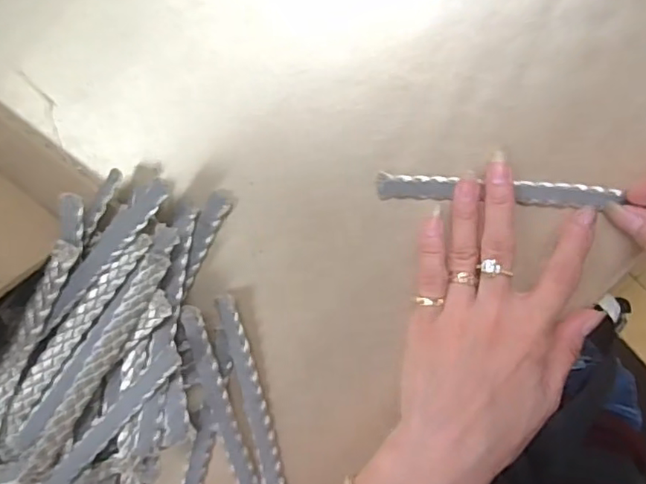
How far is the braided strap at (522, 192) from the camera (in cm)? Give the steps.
Edges: (375, 185), (625, 199)
Real size ≈ 13.8 cm
Size in pixels = √((625 - 375)² + (199 - 185)²) = 250 px
Focal length ≈ 580 px
Distance = focal length × real size / size in pixels = 580 × 13.8 / 250 = 32.0 cm
